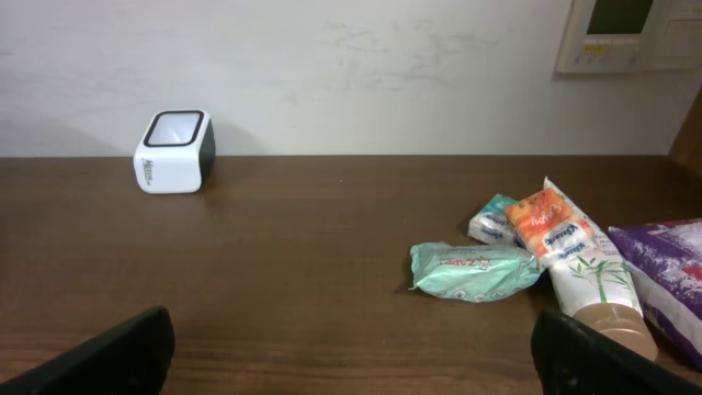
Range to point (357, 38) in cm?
55 centimeters.

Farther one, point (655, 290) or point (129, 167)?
Point (129, 167).

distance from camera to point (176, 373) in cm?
27 centimeters.

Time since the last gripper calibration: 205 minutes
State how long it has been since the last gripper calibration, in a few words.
205 minutes

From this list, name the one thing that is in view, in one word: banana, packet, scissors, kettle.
Packet

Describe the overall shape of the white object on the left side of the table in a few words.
A cube with rounded corners

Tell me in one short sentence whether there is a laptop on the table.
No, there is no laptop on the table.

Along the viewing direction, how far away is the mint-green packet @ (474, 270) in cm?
31 centimeters.

